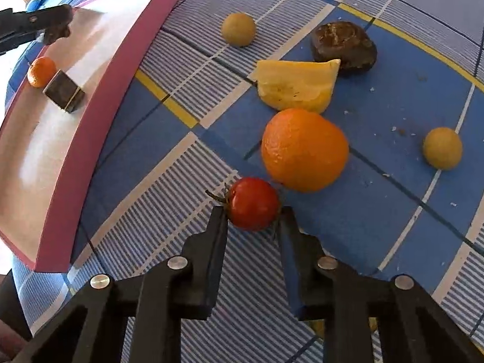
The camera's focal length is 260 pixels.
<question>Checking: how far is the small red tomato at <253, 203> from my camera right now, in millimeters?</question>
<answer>About 114mm.</answer>
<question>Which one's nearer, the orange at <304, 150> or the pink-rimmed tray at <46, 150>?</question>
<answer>The orange.</answer>
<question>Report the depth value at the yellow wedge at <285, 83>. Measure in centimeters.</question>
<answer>About 14cm.</answer>
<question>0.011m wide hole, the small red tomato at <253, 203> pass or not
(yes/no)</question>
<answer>No.</answer>
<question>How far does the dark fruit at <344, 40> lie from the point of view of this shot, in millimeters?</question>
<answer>About 144mm.</answer>
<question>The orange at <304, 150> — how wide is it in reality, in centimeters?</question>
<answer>About 4cm.</answer>
